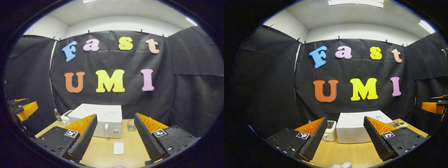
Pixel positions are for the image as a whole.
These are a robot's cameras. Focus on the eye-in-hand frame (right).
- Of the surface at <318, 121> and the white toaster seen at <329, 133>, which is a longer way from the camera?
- the white toaster seen at <329, 133>
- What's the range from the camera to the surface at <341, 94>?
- ~92.7cm
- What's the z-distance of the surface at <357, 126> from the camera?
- ~40.7cm
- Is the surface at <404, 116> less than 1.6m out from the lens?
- yes
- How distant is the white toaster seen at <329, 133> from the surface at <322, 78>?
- ~73.0cm
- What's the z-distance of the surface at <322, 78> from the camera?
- ~96.5cm
